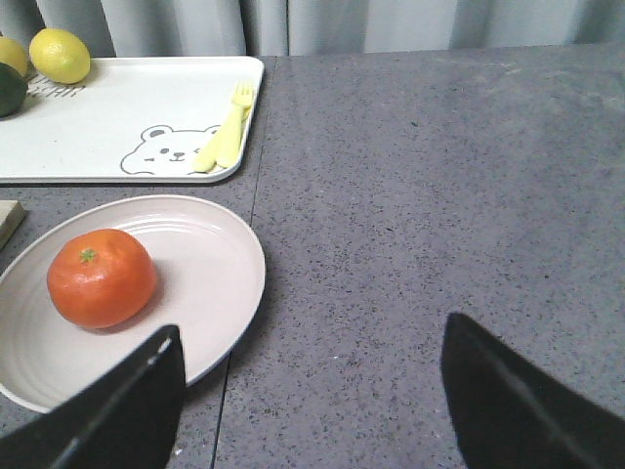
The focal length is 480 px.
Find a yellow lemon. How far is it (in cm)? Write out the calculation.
Position in the image: (60, 54)
Endpoints: (42, 74), (77, 38)
Apparent size = √((77 - 42)² + (74 - 38)²) = 50 px
True size ≈ 6.2 cm
Depth = focal length · true size / apparent size = 480 · 6.2 / 50 = 59.5 cm
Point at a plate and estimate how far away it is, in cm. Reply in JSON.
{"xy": [205, 251], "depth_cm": 39.9}
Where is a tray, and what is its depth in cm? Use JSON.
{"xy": [133, 124], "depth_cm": 55.5}
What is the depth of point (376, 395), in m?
0.30
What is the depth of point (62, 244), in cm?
39.7
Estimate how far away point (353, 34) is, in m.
0.69
